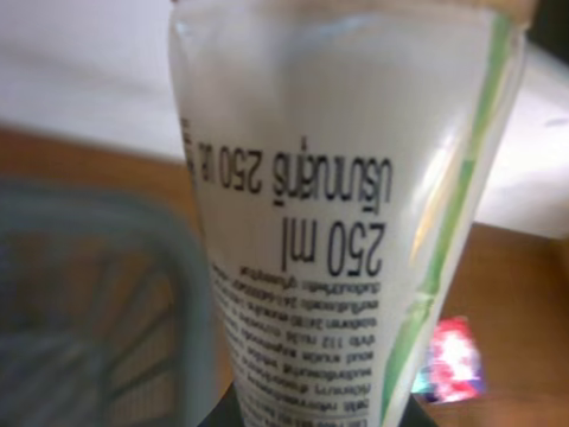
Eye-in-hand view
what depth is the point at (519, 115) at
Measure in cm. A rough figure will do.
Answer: 61cm
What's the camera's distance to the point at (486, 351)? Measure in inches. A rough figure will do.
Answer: 29in
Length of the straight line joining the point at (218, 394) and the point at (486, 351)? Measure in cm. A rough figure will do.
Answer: 71cm
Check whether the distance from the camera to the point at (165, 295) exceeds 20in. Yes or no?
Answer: No
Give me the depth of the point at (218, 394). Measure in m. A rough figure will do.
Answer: 0.24m
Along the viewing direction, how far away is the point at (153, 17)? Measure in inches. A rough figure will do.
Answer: 17in
